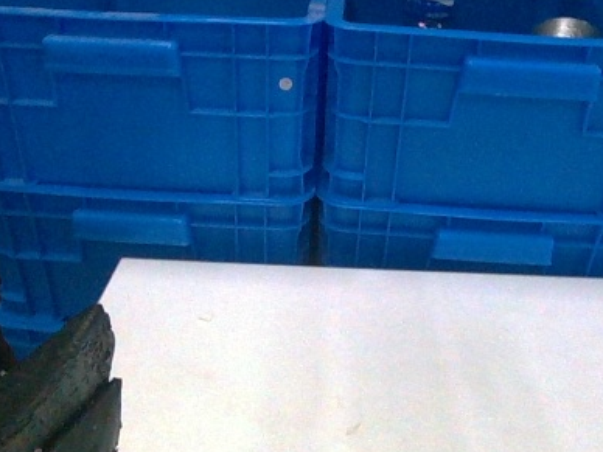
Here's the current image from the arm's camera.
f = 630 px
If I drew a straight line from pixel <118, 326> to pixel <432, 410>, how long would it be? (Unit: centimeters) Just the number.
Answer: 24.0
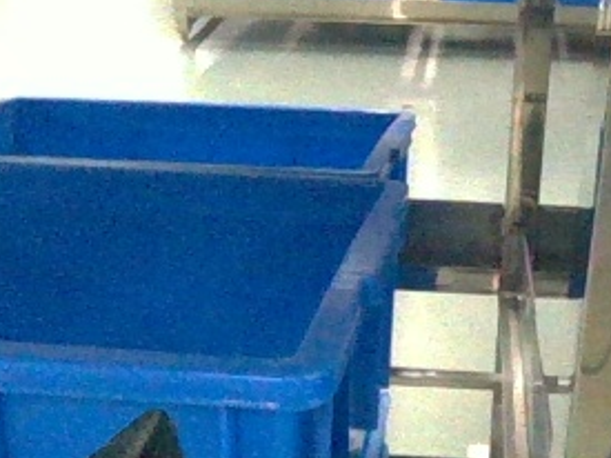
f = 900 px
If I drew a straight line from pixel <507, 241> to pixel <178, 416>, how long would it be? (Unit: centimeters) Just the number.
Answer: 70.8
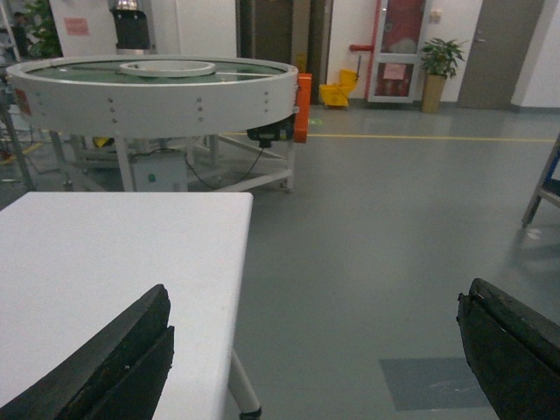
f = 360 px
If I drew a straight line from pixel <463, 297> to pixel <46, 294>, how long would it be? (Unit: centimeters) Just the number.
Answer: 54.4
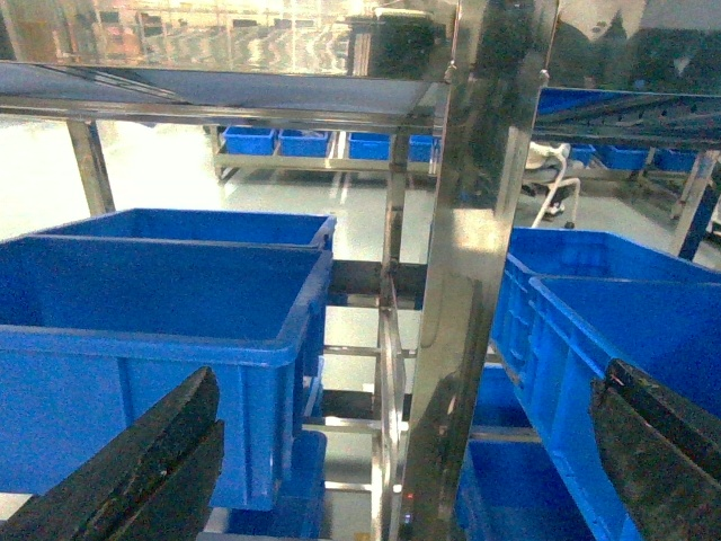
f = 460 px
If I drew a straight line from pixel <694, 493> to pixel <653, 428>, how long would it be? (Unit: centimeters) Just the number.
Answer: 1.2
